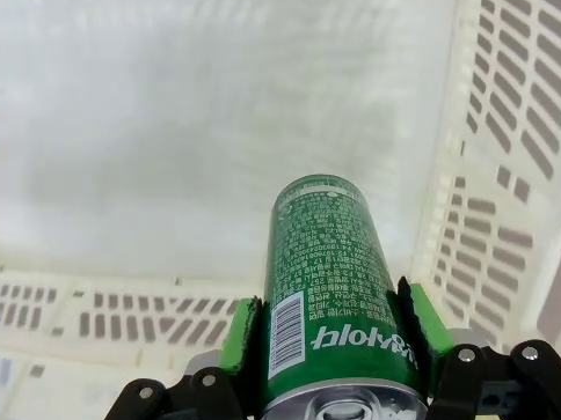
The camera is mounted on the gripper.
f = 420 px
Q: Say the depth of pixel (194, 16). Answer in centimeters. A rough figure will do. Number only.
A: 23
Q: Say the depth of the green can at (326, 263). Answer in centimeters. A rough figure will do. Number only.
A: 14
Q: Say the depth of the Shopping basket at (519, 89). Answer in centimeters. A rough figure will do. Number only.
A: 17
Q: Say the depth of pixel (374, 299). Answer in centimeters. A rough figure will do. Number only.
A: 12
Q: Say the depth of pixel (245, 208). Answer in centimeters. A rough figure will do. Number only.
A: 28
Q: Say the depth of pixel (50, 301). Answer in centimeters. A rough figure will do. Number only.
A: 27
